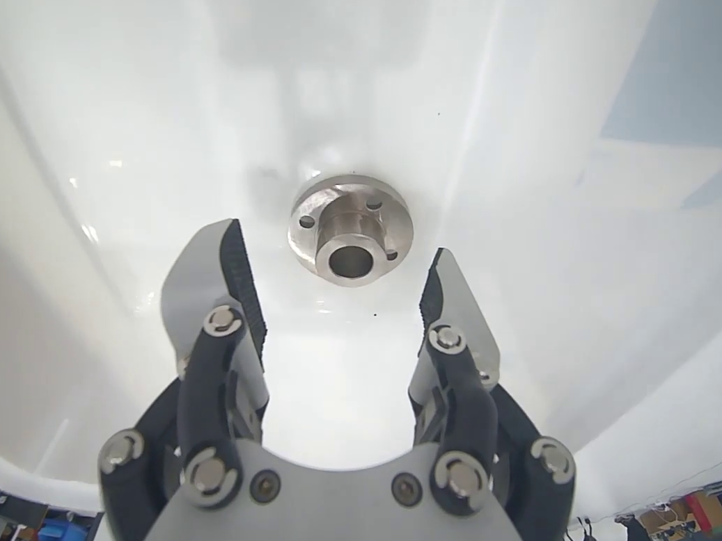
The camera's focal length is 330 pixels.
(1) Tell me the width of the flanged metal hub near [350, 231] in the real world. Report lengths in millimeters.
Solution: 53mm
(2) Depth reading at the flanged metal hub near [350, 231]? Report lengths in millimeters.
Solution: 133mm
